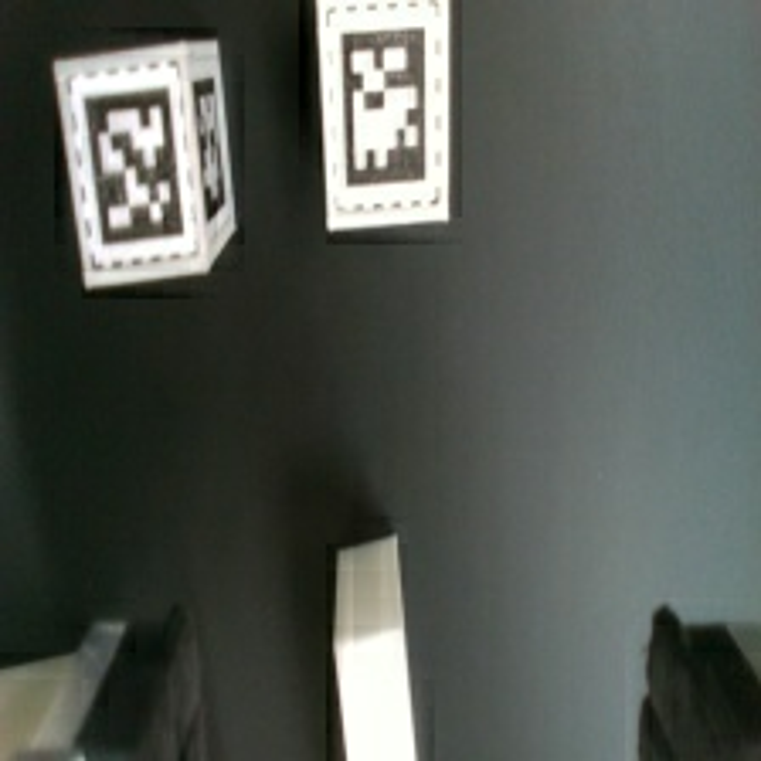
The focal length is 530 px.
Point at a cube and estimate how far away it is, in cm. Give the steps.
Position in the image: (144, 127)
Edges: (69, 175), (227, 153)
Apparent size = sqrt((227 - 69)^2 + (175 - 153)^2) = 160 px
True size: about 4.0 cm
Depth = focal length * true size / apparent size = 530 * 4.0 / 160 = 13.2 cm
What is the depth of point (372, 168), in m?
0.133
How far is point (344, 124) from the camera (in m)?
0.130
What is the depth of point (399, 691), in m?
0.160
